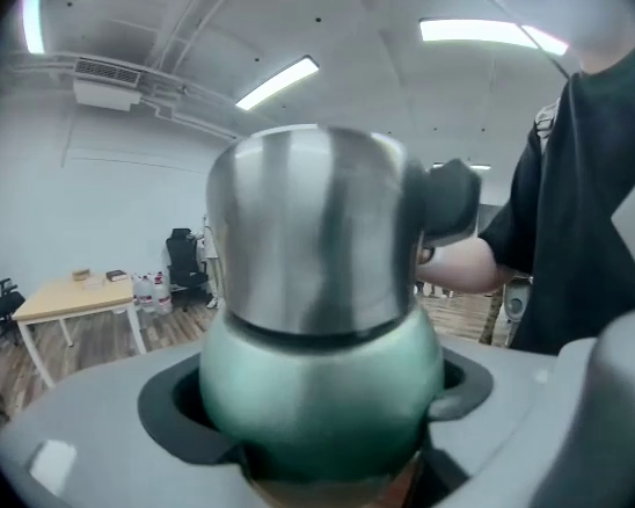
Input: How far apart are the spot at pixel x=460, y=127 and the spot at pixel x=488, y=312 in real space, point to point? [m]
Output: About 3.9 m.
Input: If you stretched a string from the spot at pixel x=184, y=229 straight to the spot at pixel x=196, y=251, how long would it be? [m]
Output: About 0.4 m.
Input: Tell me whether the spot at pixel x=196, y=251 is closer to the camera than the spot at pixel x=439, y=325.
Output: No.
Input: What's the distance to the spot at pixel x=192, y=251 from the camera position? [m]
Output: About 2.6 m.
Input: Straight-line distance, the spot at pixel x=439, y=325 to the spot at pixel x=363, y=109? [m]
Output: About 4.2 m.
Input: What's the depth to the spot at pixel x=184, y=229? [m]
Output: About 2.5 m.
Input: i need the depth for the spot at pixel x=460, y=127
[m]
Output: About 2.5 m.
